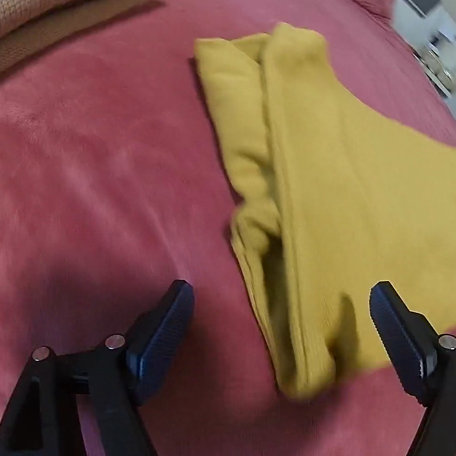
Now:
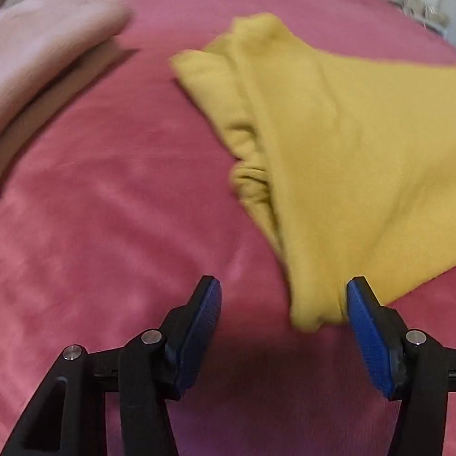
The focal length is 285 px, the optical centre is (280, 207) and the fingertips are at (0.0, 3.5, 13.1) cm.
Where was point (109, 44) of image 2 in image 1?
out of view
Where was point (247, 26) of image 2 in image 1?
[290, 36]
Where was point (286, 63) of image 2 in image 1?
[315, 95]
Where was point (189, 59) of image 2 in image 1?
[219, 49]
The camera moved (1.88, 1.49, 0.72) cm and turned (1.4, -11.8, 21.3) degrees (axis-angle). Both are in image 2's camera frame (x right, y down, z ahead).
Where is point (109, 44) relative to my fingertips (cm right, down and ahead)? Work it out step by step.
Match in image 1: out of view, so can't triangulate
Estimated depth ≈ 19.9 cm
Right of the camera ≈ -16.0 cm
Down from the camera ≈ -15.4 cm
Offset = (right, down, depth) - fingertips = (-16.0, -15.4, 19.9) - (0.0, 3.5, 13.1) = (-16.0, -18.9, 6.8) cm
Between the fingers? no
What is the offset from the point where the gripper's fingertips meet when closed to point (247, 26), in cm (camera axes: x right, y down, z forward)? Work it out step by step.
Match in image 1: (290, 36)
Lens distortion: too large to triangulate
Estimated depth ≈ 19.9 cm
Right of the camera ≈ -2.7 cm
Down from the camera ≈ -14.9 cm
Offset = (right, down, depth) - fingertips = (-2.7, -14.9, 19.9) - (0.0, 3.5, 13.1) = (-2.7, -18.4, 6.8) cm
Between the fingers? no
